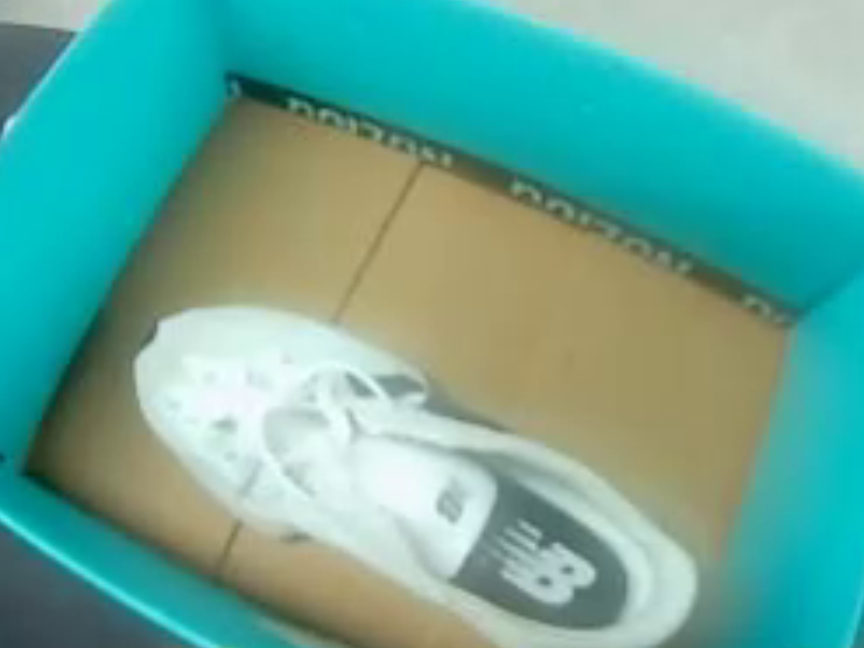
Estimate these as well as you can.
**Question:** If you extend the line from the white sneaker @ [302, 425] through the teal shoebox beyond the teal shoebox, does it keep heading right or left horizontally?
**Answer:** right

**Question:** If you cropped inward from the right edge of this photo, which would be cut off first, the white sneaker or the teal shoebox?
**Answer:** the teal shoebox

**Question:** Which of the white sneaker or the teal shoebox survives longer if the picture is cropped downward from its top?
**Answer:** the white sneaker

